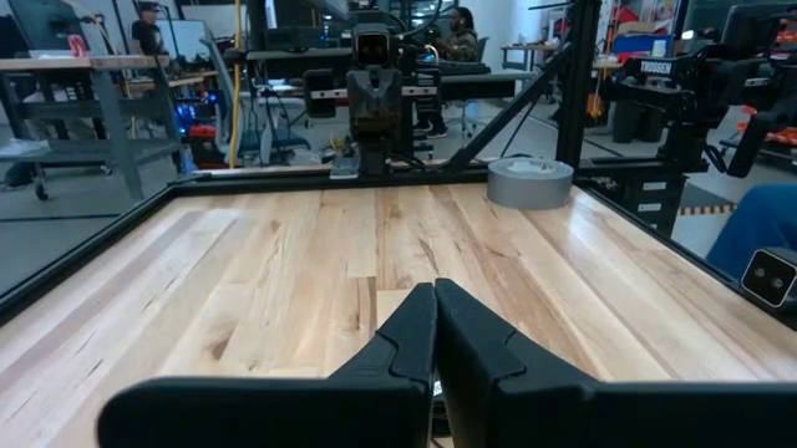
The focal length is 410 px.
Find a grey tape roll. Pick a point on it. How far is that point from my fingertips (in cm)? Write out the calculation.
Where the fingertips would meet: at (439, 298), depth ≈ 11.0 cm
Grey tape roll: at (529, 182), depth ≈ 62.9 cm
Ahead = object depth - fingertip depth = 62.9 - 11.0 = 51.9 cm
Right of the fingertips ≈ 18.9 cm
Down from the fingertips ≈ -9.0 cm
Straight-line distance = √(ahead² + right² + down²) = √(51.9² + 18.9² + (-9.0)²) = 56.0 cm
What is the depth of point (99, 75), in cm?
237.0
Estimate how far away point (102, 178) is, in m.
3.120
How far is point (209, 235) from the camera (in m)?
0.567
